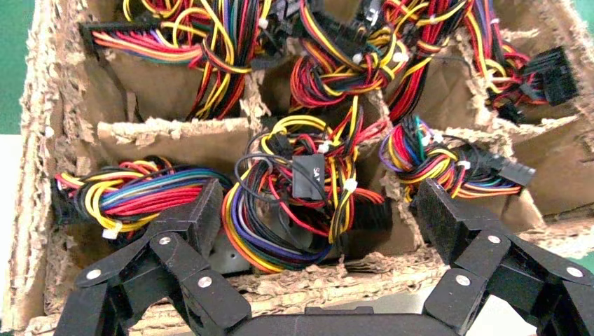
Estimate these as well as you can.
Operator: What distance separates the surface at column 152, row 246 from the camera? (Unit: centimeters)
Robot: I'd say 9.5 centimeters.
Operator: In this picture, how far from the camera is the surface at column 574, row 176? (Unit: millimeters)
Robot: About 251 millimeters.
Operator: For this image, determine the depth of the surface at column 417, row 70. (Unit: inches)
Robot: The surface at column 417, row 70 sits about 9.3 inches away.
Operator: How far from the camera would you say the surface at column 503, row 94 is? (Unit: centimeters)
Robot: Around 24.8 centimeters.
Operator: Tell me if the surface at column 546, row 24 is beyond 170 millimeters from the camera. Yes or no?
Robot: yes
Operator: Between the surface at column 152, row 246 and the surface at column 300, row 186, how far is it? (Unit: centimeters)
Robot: Estimated: 9.7 centimeters.
